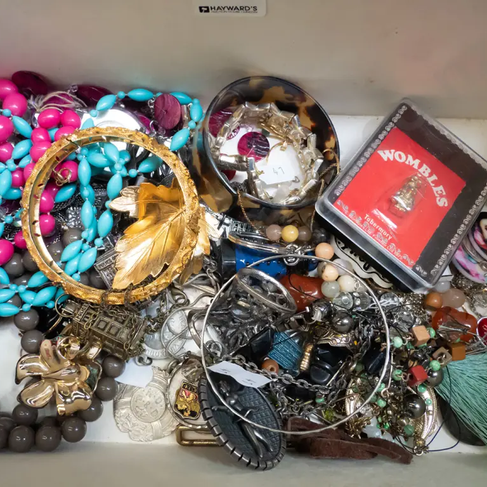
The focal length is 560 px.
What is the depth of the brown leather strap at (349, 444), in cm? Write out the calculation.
Opposite edges: (286, 426), (412, 459)
Real size ≈ 5.5 cm
Apparent size = √((412 − 286)² + (459 − 426)²) = 130 px
Depth = focal length × real size / apparent size = 560 × 5.5 / 130 = 23.7 cm
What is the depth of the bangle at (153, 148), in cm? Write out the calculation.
Opposite edges: (20, 215), (200, 215)
Real size ≈ 7.5 cm
Apparent size = 200 − 20 = 180 px
Depth = focal length × real size / apparent size = 560 × 7.5 / 180 = 23.3 cm
